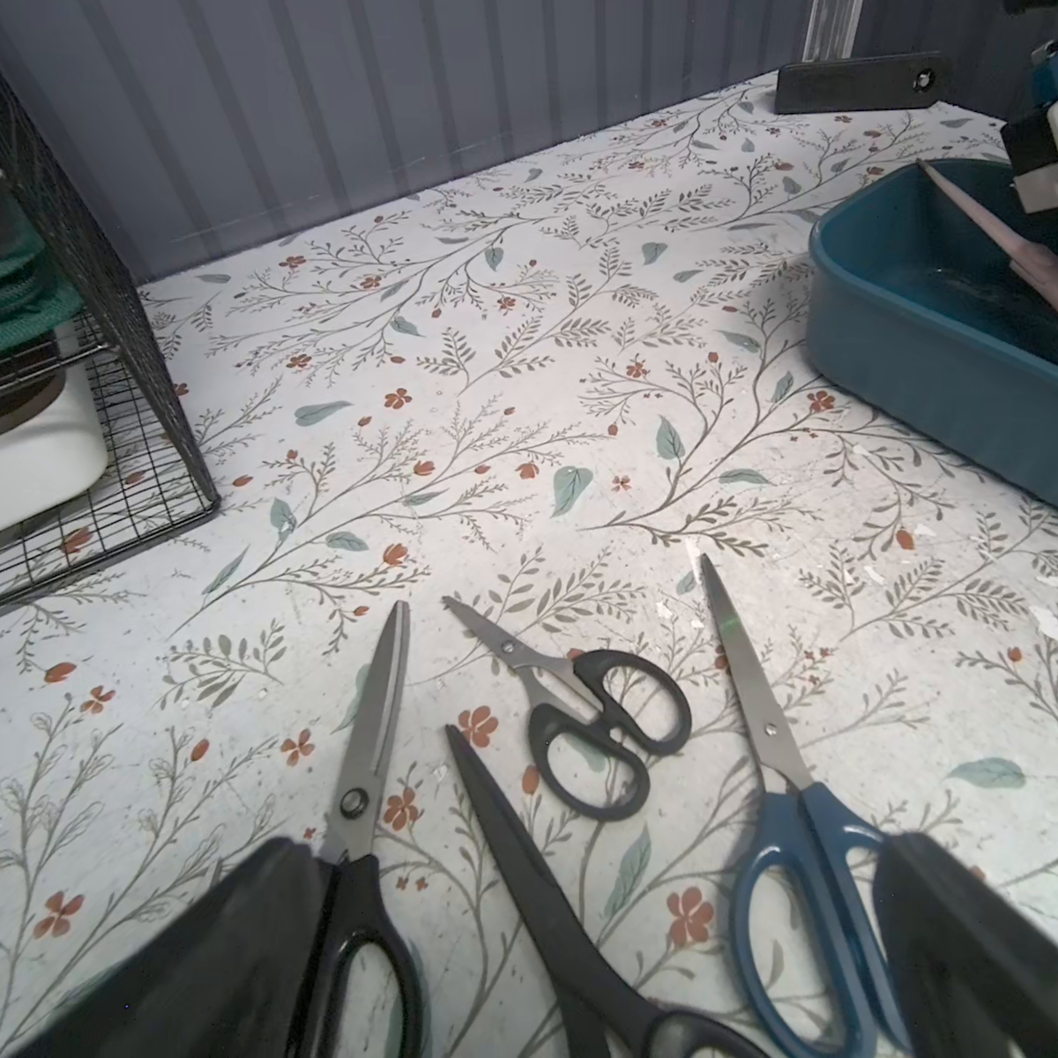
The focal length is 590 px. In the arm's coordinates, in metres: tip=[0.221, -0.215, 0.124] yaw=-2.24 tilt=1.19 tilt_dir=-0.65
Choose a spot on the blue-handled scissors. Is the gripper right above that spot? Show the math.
Blue-handled scissors: at (809, 831)
Spot straight below the gripper: (612, 964)
Error right in the picture ~ 0.066 m
Error up in the picture ~ 0.033 m
Picture right, in the arm's axes = (cos(yaw), sin(yaw)) = (cos(-2.24), sin(-2.24)) = (-0.620, -0.784)
Picture up, in the arm's axes = (-sin(yaw), cos(yaw)) = (0.784, -0.620)
Move = error right * picture right + error up * picture up = 0.066 * (-0.620, -0.784) + 0.033 * (0.784, -0.620) = (-0.015, -0.072) m
Goal = tip + move = (0.221, -0.215) + (-0.015, -0.072) = (0.206, -0.287) m
Length of the move = sqrt((-0.015)**2 + (-0.072)**2) = 0.074 m
Lined up (within 0.02 m)? 0.074 >= 0.02, so no
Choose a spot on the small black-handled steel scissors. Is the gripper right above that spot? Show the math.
Small black-handled steel scissors: at (585, 670)
Spot straight below the gripper: (612, 964)
Error right in the picture ~ -0.007 m
Error up in the picture ~ 0.090 m
Picture right, in the arm's axes = (cos(yaw), sin(yaw)) = (cos(-2.24), sin(-2.24)) = (-0.620, -0.784)
Picture up, in the arm's axes = (-sin(yaw), cos(yaw)) = (0.784, -0.620)
Move = error right * picture right + error up * picture up = -0.007 * (-0.620, -0.784) + 0.090 * (0.784, -0.620) = (0.075, -0.050) m
Goal = tip + move = (0.221, -0.215) + (0.075, -0.050) = (0.296, -0.265) m
Length of the move = sqrt(0.075**2 + (-0.050)**2) = 0.090 m
Lined up (within 0.02 m)? 0.090 >= 0.02, so no
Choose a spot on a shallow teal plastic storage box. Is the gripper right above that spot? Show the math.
Shallow teal plastic storage box: at (933, 332)
Spot straight below the gripper: (612, 964)
Error right in the picture ~ 0.147 m
Error up in the picture ~ 0.202 m
Picture right, in the arm's axes = (cos(yaw), sin(yaw)) = (cos(-2.24), sin(-2.24)) = (-0.620, -0.784)
Picture up, in the arm's axes = (-sin(yaw), cos(yaw)) = (0.784, -0.620)
Move = error right * picture right + error up * picture up = 0.147 * (-0.620, -0.784) + 0.202 * (0.784, -0.620) = (0.067, -0.240) m
Goal = tip + move = (0.221, -0.215) + (0.067, -0.240) = (0.288, -0.455) m
Length of the move = sqrt(0.067**2 + (-0.240)**2) = 0.249 m
Lined up (within 0.02 m)? 0.249 >= 0.02, so no
